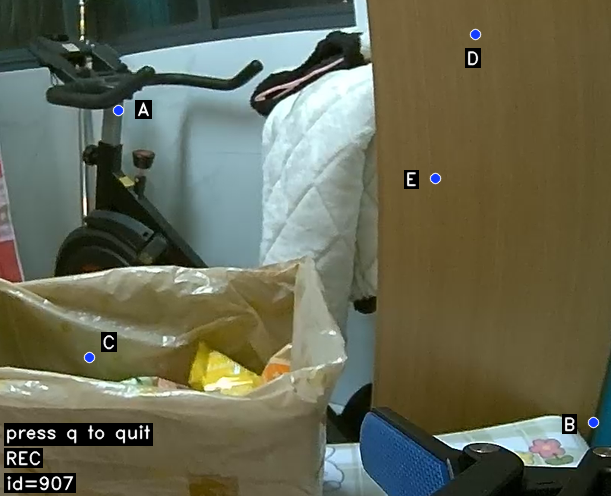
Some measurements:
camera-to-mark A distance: 1291 mm.
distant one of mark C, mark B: Mark B.
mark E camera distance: 646 mm.
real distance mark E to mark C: 425 mm.
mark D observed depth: 572 mm.
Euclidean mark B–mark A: 1189 mm.
